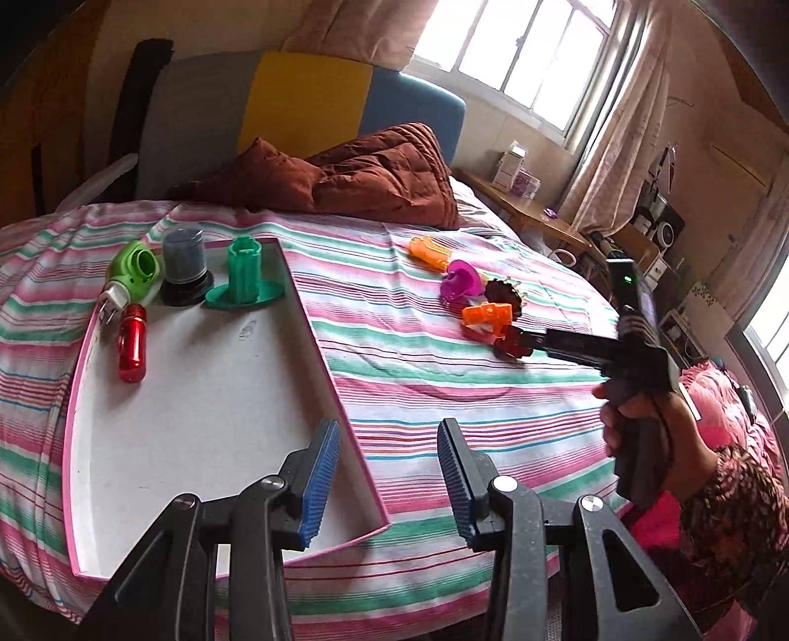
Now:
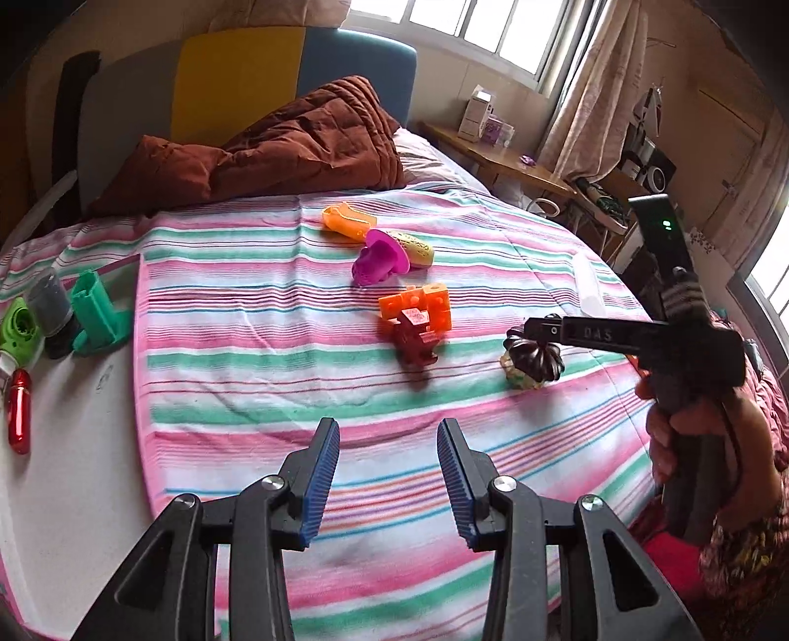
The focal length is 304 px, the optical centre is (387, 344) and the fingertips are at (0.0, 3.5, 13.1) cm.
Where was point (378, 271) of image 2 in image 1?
[458, 291]
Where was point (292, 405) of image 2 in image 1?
[417, 369]
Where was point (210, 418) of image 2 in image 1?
[358, 370]
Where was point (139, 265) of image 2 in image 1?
[280, 248]
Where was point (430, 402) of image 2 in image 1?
[503, 381]
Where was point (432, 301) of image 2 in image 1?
[502, 313]
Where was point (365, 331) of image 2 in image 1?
[454, 331]
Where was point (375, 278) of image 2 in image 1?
[456, 296]
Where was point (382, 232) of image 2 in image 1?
[464, 263]
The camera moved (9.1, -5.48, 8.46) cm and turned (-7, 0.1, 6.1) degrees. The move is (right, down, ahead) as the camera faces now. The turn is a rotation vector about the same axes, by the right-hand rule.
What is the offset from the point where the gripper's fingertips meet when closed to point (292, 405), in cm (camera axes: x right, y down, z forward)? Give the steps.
In image 1: (417, 369)
Lens distortion: small
With the camera's turn undone = (417, 369) rotated by (7, -0.1, -6.1) degrees = (417, 329)
Disparity in x = 417 - 292 = 125 px
Pixels from centre = 417 - 387 = 30 px
Depth = (focal length * move right - pixels from centre * move ahead) / disparity = (304 * 9.1 - 30 * 8.46) / 125 = (2766.4 - 253.8) / 125 = 2512.6 / 125 = 20.1 cm
Right of the camera ≈ -6.7 cm
Down from the camera ≈ 4.2 cm
From the fingertips = (right, down, depth) - fingertips = (-6.7, 4.2, 20.1) - (0.0, 3.5, 13.1) = (-6.7, 0.7, 7.0) cm
Would closing now pinch that exact spot? no
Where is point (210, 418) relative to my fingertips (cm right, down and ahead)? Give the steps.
In image 1: (358, 370)
Lens distortion: too large to triangulate
Depth by eye ≈ 16.9 cm
Right of the camera ≈ -11.5 cm
Down from the camera ≈ 4.8 cm
From the fingertips = (right, down, depth) - fingertips = (-11.5, 4.8, 16.9) - (0.0, 3.5, 13.1) = (-11.5, 1.3, 3.8) cm
Would closing now pinch that exact spot? no
